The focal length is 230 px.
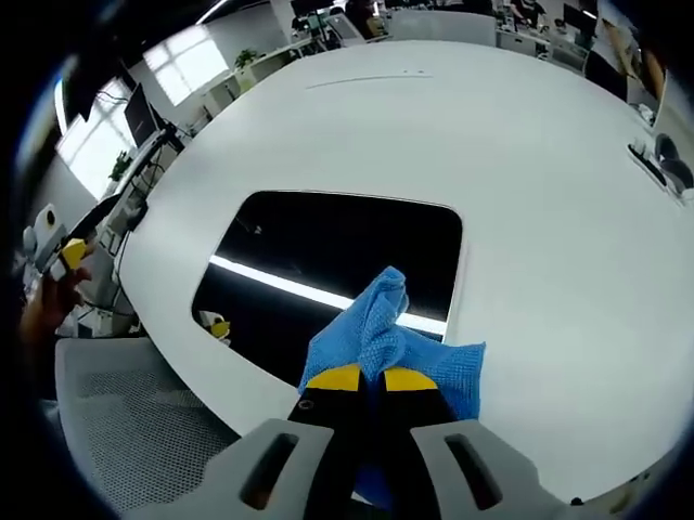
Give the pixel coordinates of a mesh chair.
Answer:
[142,423]

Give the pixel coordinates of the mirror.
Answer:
(326,271)

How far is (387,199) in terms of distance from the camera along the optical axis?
0.18 metres

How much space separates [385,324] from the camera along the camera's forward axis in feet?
0.34

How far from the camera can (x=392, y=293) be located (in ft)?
0.37

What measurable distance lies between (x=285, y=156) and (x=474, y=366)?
0.30 meters

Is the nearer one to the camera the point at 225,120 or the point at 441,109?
the point at 441,109

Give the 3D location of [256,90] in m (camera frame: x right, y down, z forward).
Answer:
(-0.391, -0.660, 0.623)

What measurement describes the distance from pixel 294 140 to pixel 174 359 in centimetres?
32.3

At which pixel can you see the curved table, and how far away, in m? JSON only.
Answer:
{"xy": [543, 205], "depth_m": 0.149}

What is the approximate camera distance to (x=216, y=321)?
0.564 ft

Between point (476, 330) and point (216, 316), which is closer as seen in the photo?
point (476, 330)

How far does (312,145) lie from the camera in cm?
26.2

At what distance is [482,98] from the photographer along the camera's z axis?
0.25 meters

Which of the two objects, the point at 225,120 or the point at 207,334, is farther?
the point at 225,120

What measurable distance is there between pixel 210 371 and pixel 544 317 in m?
0.27

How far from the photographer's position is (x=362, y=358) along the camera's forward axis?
0.10 meters

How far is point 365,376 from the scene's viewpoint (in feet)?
0.30

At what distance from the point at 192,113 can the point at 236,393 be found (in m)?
4.97

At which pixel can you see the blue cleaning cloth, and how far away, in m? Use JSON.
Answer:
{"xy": [380, 336], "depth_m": 0.101}

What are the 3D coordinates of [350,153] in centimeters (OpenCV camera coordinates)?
(-0.8, -12.1, 23.4)
